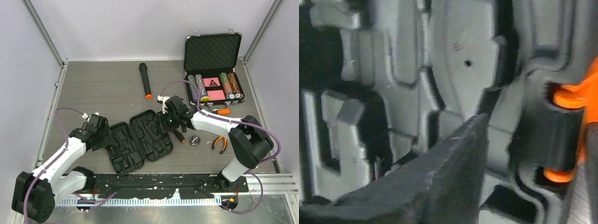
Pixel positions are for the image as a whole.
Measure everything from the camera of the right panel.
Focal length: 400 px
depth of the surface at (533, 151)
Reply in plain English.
The camera is separated from the surface at (533, 151) by 14.5 centimeters.
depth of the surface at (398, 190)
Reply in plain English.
The camera is separated from the surface at (398, 190) by 8.6 centimeters.
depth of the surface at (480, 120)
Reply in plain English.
The camera is separated from the surface at (480, 120) by 14.4 centimeters.
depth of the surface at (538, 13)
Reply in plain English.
The camera is separated from the surface at (538, 13) by 12.8 centimeters.
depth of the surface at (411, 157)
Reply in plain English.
The camera is separated from the surface at (411, 157) by 20.2 centimeters.
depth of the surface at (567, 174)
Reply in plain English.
The camera is separated from the surface at (567, 174) by 14.4 centimeters.
